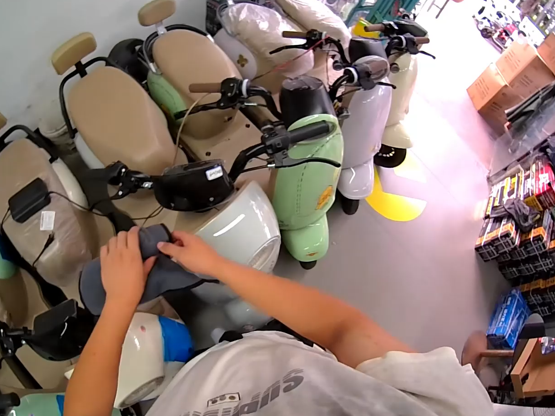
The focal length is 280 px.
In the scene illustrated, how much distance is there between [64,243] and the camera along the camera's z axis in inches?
30.32

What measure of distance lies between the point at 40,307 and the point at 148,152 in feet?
3.147

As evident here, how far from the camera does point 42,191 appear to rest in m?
0.736

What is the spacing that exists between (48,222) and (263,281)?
839 millimetres

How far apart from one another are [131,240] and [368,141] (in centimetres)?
120.8

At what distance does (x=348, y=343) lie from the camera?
344 mm

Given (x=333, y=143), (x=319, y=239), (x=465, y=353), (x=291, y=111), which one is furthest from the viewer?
(x=465, y=353)

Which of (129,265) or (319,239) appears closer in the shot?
(129,265)

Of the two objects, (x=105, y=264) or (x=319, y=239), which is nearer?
(x=105, y=264)

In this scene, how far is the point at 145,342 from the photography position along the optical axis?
63.3cm

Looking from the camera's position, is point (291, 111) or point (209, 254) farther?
point (291, 111)

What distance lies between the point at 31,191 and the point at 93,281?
63.0 centimetres

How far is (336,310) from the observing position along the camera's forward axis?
1.263 ft

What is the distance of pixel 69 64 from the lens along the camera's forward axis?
0.802m

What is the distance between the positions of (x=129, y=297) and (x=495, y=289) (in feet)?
9.028

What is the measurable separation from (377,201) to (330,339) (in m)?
1.664

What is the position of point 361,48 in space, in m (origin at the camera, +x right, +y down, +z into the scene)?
(0.341, -0.630, 0.950)

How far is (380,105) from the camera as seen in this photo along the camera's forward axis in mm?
1199

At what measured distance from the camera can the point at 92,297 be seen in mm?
445

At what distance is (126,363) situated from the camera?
57.4 cm

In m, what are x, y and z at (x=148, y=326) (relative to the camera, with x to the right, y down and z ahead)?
(-0.353, 0.330, 0.669)

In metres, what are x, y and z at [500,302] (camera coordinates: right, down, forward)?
(2.043, 0.855, 1.840)

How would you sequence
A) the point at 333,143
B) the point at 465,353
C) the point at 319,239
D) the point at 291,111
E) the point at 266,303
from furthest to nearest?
1. the point at 465,353
2. the point at 319,239
3. the point at 333,143
4. the point at 291,111
5. the point at 266,303
